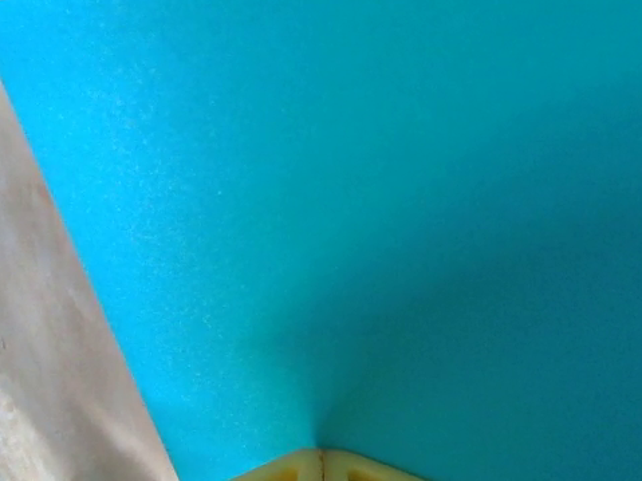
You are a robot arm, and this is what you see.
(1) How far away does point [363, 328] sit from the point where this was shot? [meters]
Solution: Roughly 0.080 m
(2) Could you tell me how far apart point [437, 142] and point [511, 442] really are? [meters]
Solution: Roughly 0.041 m
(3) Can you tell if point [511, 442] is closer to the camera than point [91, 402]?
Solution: Yes
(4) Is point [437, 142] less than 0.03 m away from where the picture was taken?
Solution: No
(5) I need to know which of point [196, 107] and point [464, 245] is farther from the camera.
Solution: Point [196, 107]
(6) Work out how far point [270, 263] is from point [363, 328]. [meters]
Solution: Roughly 0.020 m
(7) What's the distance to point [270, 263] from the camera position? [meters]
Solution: Roughly 0.090 m
